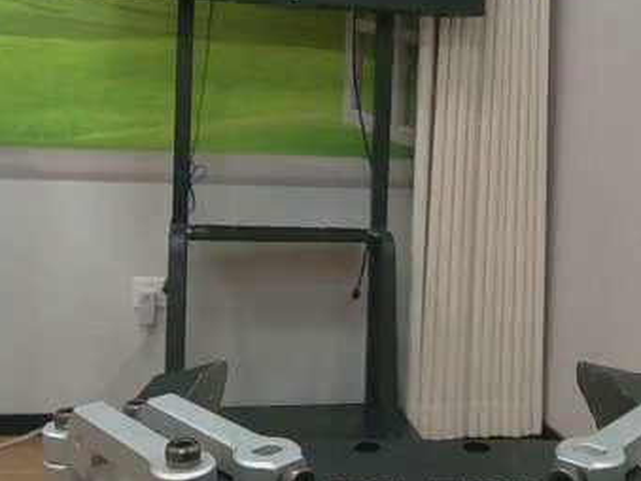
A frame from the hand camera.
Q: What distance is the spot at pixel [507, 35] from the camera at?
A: 190.3 cm
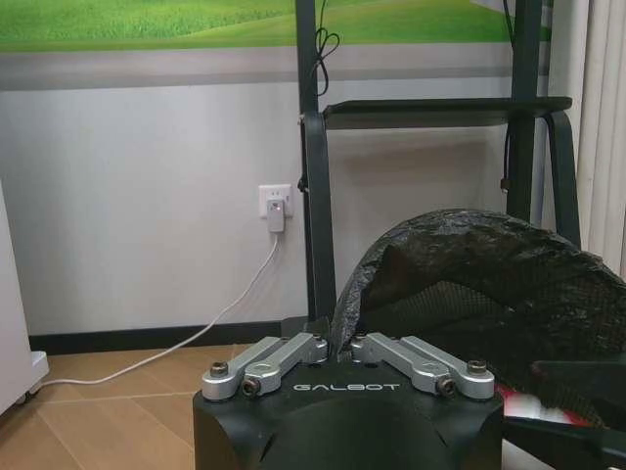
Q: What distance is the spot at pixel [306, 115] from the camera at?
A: 75.4 cm
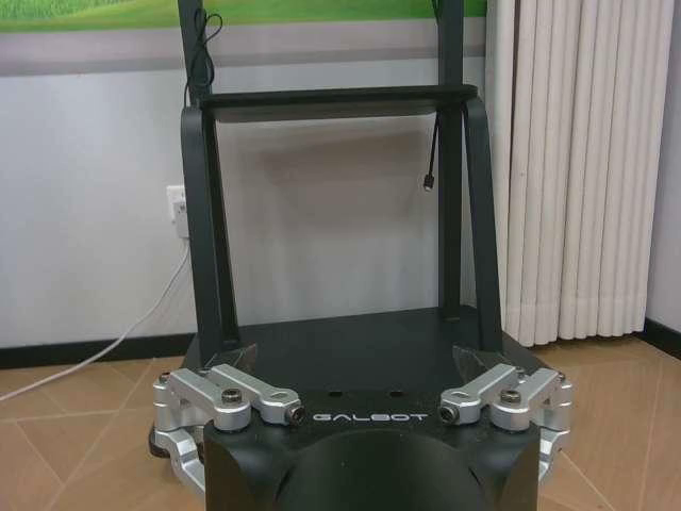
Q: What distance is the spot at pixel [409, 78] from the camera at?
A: 95.1 cm
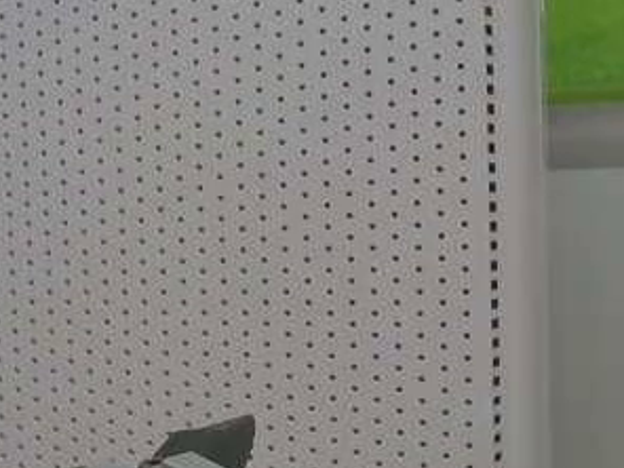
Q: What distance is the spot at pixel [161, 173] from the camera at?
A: 65.2 cm
